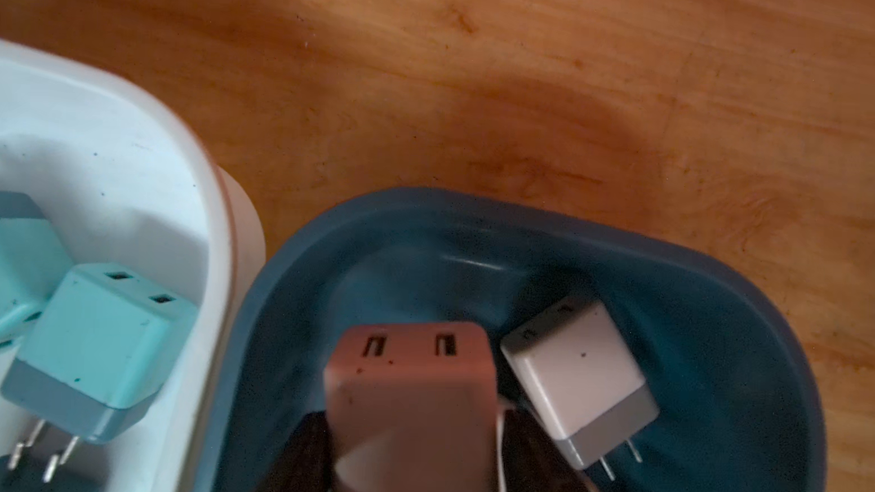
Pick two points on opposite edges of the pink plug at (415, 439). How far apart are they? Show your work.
Actual span ≈ 3.7 cm
Edge pixels: (332, 442), (502, 436)
Span in the image = sqrt((502 - 332)^2 + (442 - 436)^2) = 170 px
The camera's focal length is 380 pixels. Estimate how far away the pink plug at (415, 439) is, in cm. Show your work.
Distance = focal length * actual span / span in the image = 380 * 3.7 / 170 = 8.3 cm
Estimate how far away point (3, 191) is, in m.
0.142
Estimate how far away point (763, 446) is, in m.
0.112
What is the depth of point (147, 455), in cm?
15.2
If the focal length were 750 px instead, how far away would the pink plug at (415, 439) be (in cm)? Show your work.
Distance = focal length * actual span / span in the image = 750 * 3.7 / 170 = 16.3 cm
